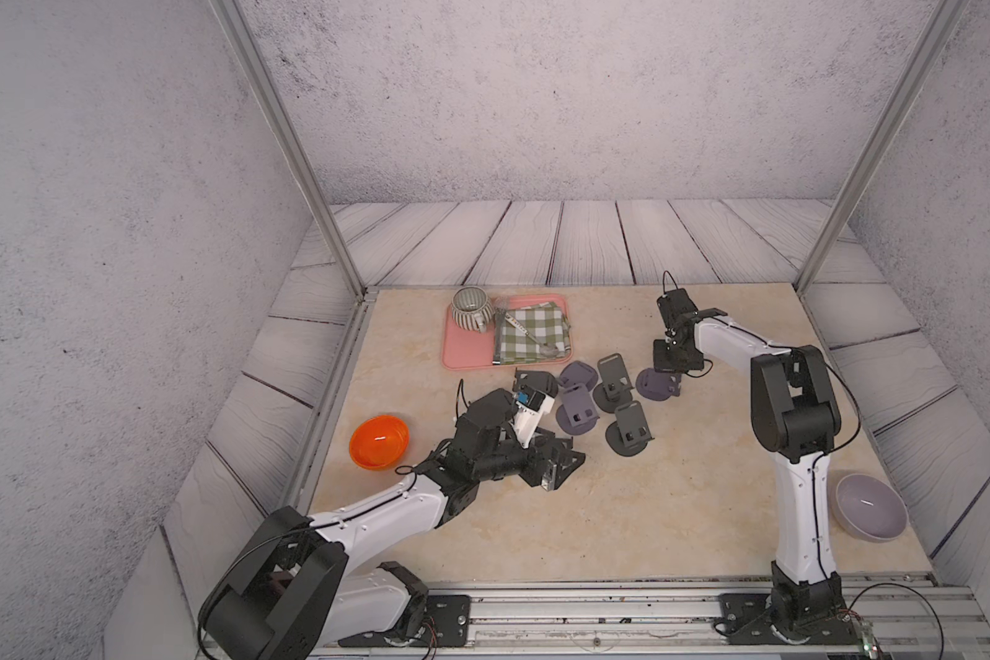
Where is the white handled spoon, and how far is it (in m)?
(551, 350), 1.078 m
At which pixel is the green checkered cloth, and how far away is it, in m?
(547, 323), 1.144 m
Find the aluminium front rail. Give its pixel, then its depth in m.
(936, 626), 0.742 m
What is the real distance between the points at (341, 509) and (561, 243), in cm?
82.2
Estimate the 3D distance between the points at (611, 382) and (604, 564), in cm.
33.7
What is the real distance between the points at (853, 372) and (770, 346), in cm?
58.3
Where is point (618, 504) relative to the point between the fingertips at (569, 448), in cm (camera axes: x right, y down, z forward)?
9.4, 11.9, 5.6
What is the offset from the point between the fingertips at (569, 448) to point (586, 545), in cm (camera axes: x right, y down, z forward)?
3.1, 17.4, 1.0
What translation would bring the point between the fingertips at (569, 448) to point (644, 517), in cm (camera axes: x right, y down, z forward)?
13.9, 13.7, 4.0
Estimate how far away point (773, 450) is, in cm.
60.5
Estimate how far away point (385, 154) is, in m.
0.992
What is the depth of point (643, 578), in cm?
80.6
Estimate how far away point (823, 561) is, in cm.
63.5
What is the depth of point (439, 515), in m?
0.606
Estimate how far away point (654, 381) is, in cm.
102.6
